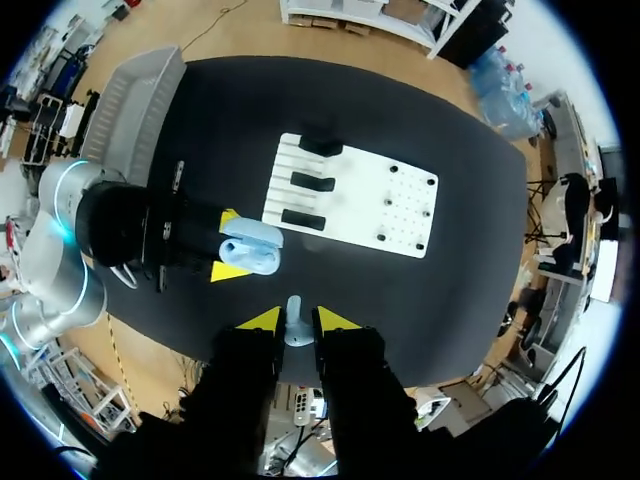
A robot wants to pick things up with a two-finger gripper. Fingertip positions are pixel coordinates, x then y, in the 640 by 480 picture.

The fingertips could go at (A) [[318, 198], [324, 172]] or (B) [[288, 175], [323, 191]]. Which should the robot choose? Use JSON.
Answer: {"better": "A", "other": "finger_hits_object"}

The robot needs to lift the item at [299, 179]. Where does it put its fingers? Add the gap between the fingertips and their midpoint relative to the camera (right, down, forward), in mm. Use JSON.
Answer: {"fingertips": [[308, 196], [314, 171]], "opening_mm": 42, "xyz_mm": [7, -78, 330]}

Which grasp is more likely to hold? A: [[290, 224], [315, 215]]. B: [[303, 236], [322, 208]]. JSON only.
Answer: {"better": "B", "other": "too_narrow"}

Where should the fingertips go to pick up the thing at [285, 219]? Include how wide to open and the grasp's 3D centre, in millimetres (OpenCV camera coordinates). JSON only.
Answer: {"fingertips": [[300, 232], [306, 206]], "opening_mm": 42, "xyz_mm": [-6, -21, 333]}

